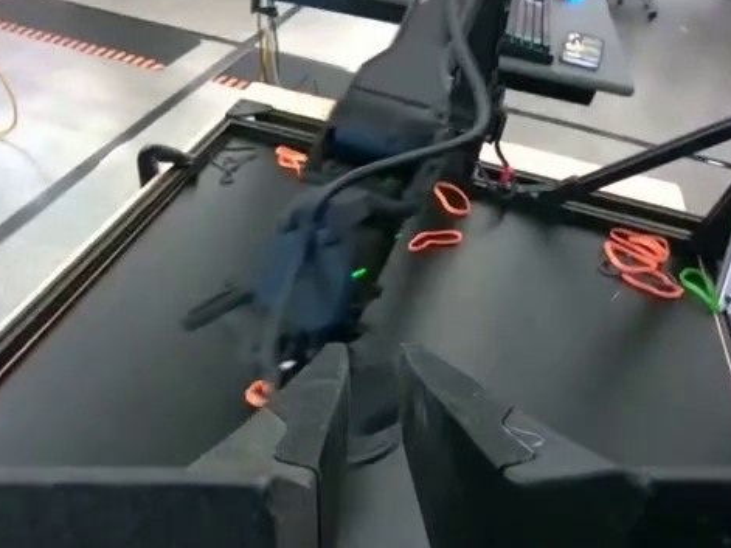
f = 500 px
Estimate the camera's range to the surface at (205, 109).
1. 2.5 metres
2. 1.3 metres
-> 1
Estimate the camera's range to the surface at (509, 87).
1. 7.9 metres
2. 1.0 metres
3. 2.0 metres
4. 4.0 metres
-> 2
Estimate the camera's range to the surface at (101, 72).
1. 1.3 metres
2. 11.0 metres
3. 2.6 metres
4. 5.4 metres
-> 3
Estimate the camera's range to the surface at (557, 140).
1. 8.7 metres
2. 2.6 metres
3. 4.8 metres
-> 2
Estimate the camera's range to the surface at (561, 52).
1. 1.0 metres
2. 3.7 metres
3. 1.6 metres
4. 2.4 metres
-> 1
Estimate the camera's range to the surface at (373, 401).
1. 0.3 metres
2. 0.5 metres
-> 1
From this vantage point, how far off is the surface at (686, 28)?
1. 4.1 metres
2. 5.8 metres
3. 8.4 metres
4. 12.0 metres
-> 1
Let me check the distance from the surface at (509, 87) to the surface at (373, 401).
1. 0.9 metres
2. 1.5 metres
3. 2.5 metres
4. 4.3 metres
-> 1
